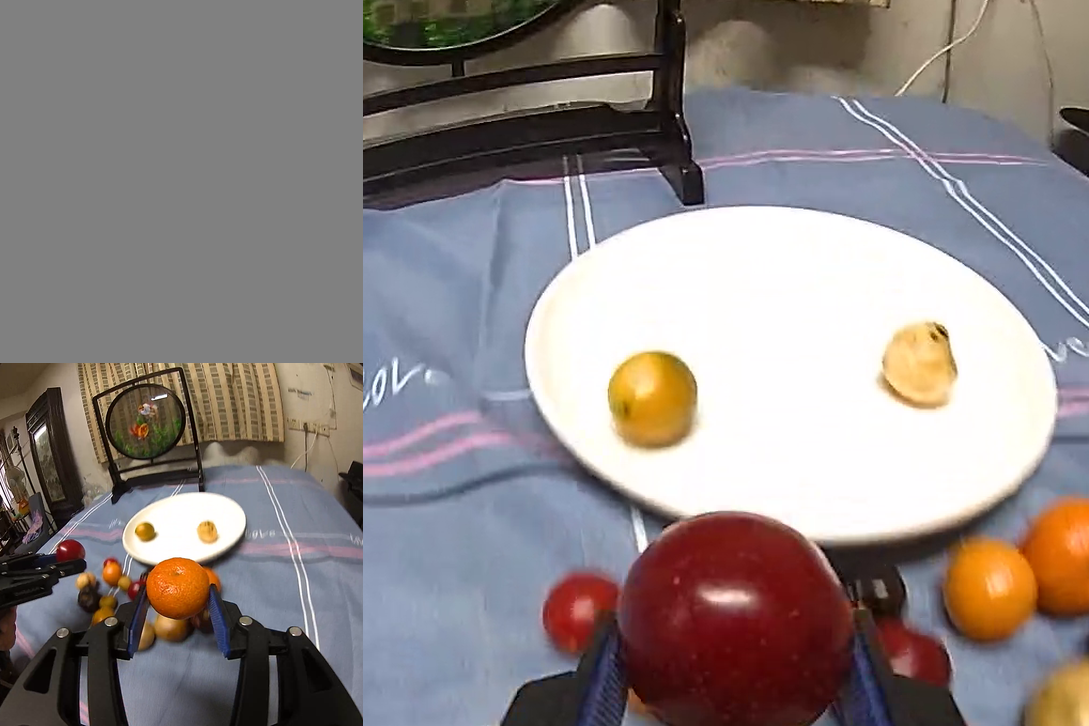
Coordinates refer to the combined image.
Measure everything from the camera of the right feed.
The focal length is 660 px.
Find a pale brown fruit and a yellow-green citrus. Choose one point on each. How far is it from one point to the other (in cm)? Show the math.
Pale brown fruit: pixel (919, 364), depth ≈ 29.6 cm
Yellow-green citrus: pixel (653, 398), depth ≈ 26.5 cm
Difference across the image ≈ 12.1 cm
Depth difference = 29.6 − 26.5 = 3.1 cm
Distance = √(difference across the image² + depth difference²) = √(12.1² + 3.1²) = 12.5 cm
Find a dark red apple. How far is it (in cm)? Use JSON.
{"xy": [736, 629], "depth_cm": 9.4}
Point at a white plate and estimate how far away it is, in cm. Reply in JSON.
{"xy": [794, 485], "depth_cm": 27.6}
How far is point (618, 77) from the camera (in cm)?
101.2
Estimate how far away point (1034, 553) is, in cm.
22.9
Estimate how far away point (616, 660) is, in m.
0.104
